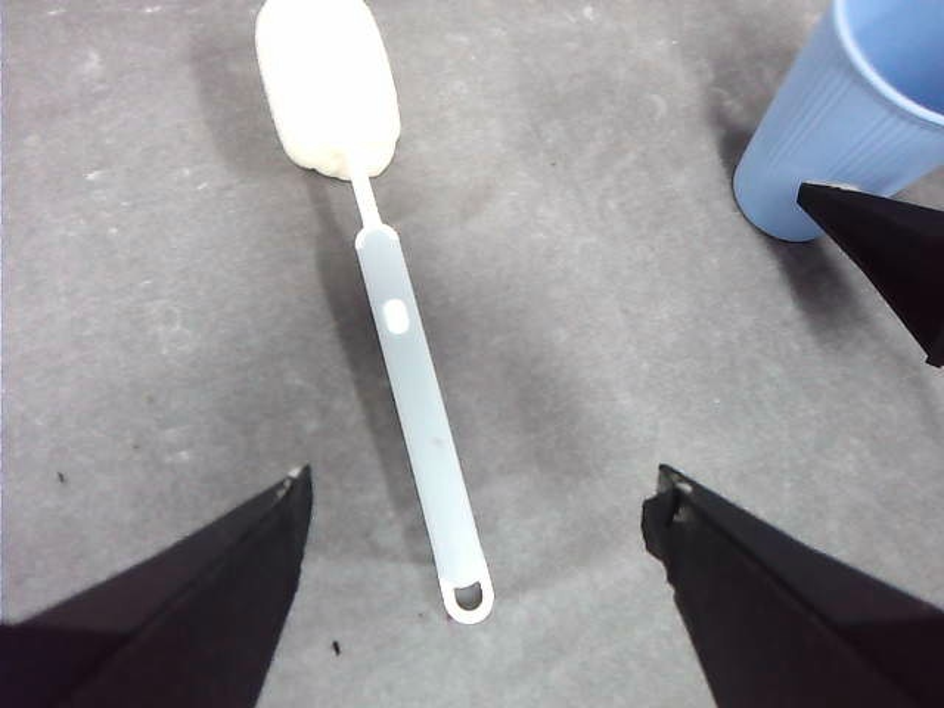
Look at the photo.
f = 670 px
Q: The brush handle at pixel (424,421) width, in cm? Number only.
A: 1.8
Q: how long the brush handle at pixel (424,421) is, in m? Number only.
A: 0.167
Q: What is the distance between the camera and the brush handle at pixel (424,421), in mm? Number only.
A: 269
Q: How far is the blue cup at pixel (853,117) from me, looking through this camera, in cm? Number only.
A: 25.4
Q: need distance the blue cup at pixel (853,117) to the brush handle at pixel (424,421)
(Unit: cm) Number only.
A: 20.1
